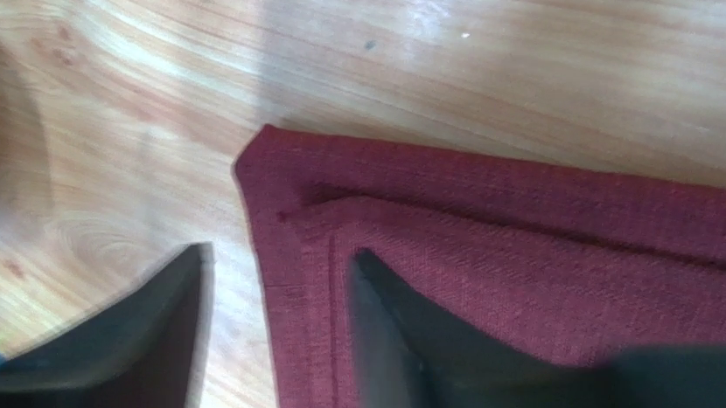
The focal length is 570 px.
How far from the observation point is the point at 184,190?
0.210m

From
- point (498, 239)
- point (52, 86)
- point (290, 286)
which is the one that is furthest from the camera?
point (52, 86)

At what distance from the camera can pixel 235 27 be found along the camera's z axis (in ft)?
0.540

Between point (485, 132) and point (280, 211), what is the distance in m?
0.066

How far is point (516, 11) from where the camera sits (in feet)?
0.435

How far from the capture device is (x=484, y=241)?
6.09 inches

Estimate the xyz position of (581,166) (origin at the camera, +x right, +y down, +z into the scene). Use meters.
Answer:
(0.052, -0.009, 0.145)

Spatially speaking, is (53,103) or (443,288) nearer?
(443,288)

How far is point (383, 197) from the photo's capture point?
0.532 ft

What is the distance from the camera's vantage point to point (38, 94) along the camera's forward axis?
21.9 cm

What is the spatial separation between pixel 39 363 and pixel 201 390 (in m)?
0.225

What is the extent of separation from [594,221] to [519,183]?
19 mm

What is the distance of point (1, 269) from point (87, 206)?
0.415ft

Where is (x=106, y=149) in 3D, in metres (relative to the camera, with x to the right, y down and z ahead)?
(-0.105, -0.022, 0.218)

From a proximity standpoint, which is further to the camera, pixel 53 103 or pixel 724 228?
pixel 53 103

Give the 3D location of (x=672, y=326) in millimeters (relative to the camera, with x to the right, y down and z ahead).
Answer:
(73, 29, 148)

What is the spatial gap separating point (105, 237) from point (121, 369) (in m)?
0.196

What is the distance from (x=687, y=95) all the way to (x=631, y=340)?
63 millimetres

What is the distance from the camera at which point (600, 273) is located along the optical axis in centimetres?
14.7

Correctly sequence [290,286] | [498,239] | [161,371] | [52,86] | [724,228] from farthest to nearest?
[52,86] > [290,286] > [498,239] > [724,228] > [161,371]

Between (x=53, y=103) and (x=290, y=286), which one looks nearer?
(x=290, y=286)

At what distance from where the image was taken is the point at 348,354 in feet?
0.655

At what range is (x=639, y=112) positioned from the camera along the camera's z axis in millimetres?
134
